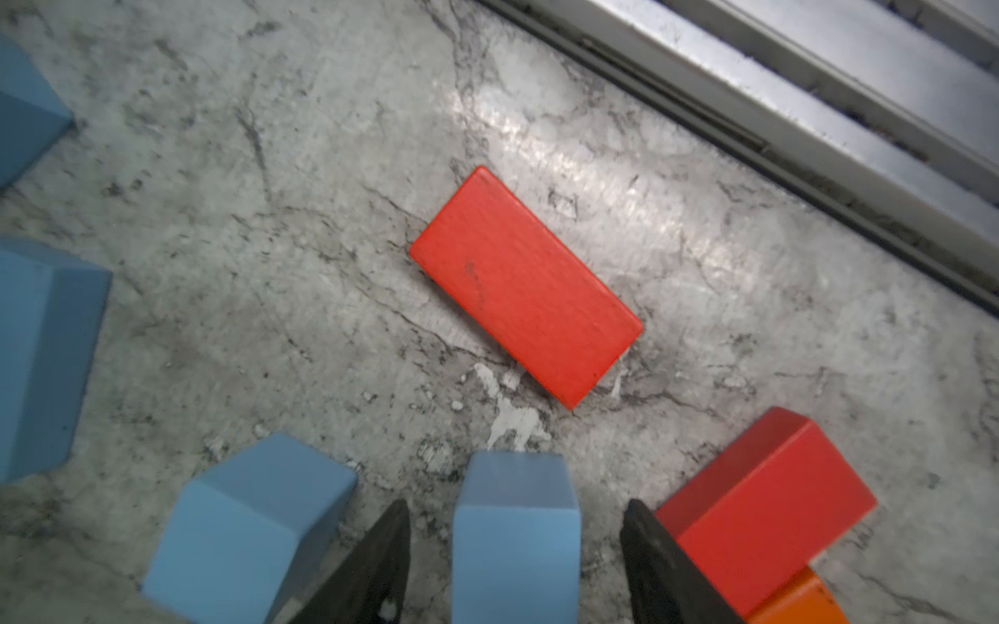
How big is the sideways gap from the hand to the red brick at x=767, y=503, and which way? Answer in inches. right 2.6
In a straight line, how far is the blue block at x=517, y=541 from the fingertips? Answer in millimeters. 19
